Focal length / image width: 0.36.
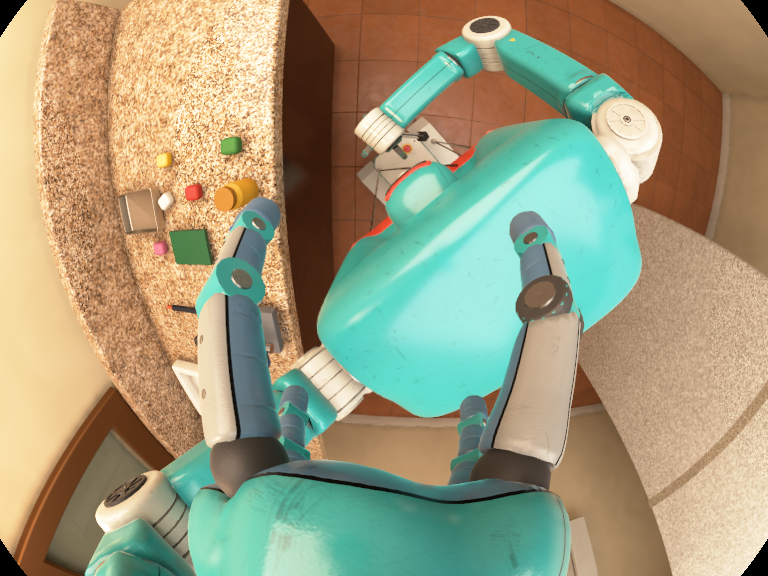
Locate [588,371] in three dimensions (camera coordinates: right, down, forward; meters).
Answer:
(1.564, 0.639, 1.645)

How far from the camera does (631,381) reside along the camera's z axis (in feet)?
3.847

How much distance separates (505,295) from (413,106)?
0.355 meters

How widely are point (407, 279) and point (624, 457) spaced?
3.273 meters

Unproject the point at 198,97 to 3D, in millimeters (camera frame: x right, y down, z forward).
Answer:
(-447, -459, 447)

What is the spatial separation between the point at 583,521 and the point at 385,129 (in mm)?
2614

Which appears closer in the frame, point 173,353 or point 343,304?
point 343,304

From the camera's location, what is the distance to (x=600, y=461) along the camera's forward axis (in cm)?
170.4

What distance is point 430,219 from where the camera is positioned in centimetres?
26.2

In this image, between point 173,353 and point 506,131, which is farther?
point 173,353

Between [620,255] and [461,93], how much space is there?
1.335 m

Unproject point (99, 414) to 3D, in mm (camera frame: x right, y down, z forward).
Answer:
(-982, 437, 513)

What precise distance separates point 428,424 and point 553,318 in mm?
2584

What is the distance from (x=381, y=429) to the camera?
226.2cm

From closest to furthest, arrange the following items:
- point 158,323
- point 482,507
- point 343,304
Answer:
1. point 482,507
2. point 343,304
3. point 158,323

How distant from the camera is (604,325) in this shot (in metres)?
1.532

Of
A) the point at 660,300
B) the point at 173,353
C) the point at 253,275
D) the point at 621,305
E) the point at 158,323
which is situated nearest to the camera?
the point at 253,275

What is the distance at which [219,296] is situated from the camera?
0.054m

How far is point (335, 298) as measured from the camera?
31.4 cm

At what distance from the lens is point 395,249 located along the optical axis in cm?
27.7

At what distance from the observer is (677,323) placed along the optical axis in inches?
34.18

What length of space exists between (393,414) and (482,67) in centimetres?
251.7

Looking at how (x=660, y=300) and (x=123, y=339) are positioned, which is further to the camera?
(x=660, y=300)
